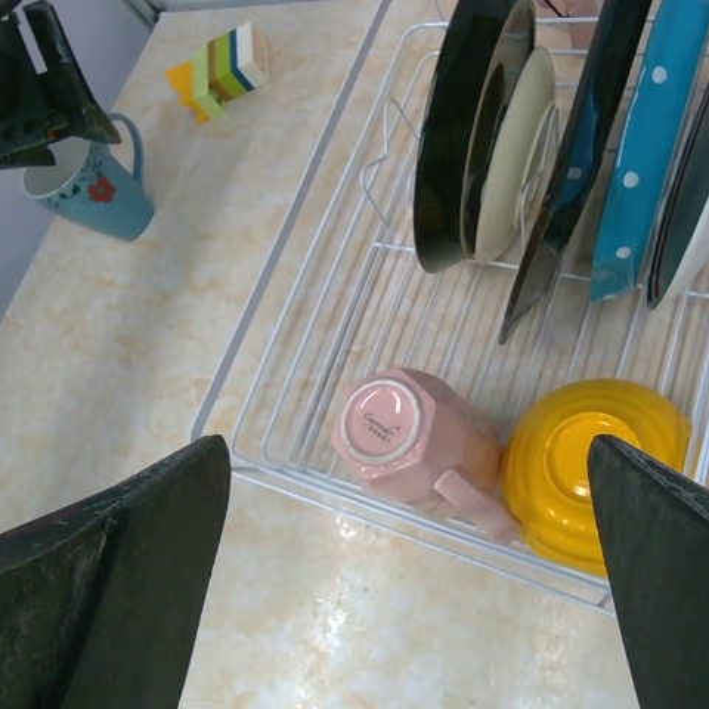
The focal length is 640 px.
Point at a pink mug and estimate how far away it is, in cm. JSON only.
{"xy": [414, 439], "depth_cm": 33.7}
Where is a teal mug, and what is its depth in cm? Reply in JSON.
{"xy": [83, 188], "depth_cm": 59.3}
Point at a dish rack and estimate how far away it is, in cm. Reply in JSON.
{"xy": [375, 316], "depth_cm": 53.8}
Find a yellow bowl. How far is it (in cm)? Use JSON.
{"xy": [597, 406], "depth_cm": 37.7}
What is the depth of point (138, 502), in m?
0.100
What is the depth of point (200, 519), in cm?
12.6
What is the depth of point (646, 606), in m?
0.112
